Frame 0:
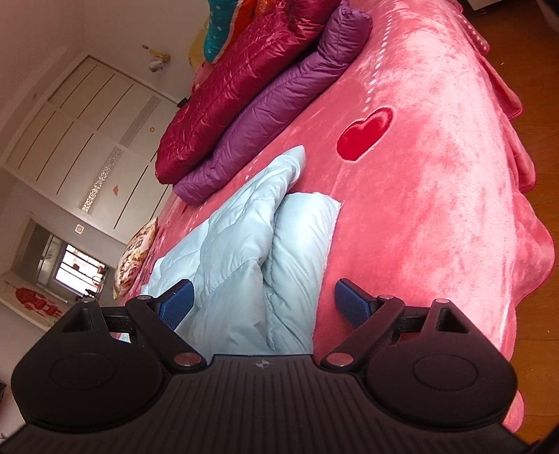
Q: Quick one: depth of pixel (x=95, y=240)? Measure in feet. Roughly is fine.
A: 8
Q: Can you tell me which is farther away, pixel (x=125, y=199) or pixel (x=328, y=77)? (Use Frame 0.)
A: pixel (x=125, y=199)
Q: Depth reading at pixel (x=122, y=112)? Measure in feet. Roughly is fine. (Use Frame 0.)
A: 8
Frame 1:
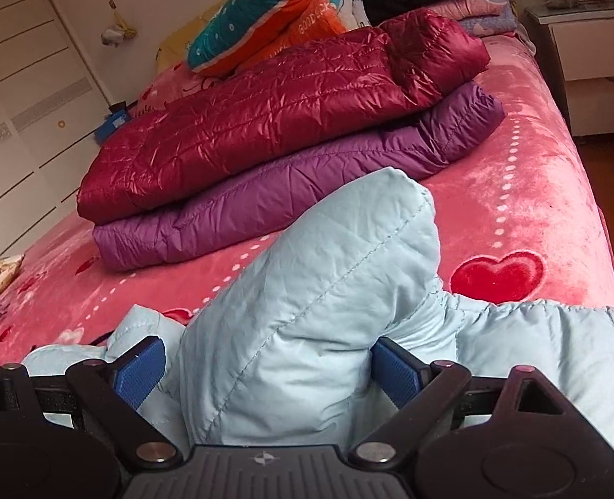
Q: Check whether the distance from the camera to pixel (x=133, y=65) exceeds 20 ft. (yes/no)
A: No
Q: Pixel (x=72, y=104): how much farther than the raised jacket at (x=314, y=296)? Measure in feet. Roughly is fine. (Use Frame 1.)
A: 7
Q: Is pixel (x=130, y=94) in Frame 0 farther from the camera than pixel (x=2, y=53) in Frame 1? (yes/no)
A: Yes
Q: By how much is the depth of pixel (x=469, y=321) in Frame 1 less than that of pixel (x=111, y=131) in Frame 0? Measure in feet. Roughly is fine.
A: 7
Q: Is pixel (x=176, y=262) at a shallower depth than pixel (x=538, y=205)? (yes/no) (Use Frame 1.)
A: No
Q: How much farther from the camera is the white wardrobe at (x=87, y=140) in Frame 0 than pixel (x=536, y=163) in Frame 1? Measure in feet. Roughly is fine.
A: 6
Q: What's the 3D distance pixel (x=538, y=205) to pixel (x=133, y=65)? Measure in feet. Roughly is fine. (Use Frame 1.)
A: 8
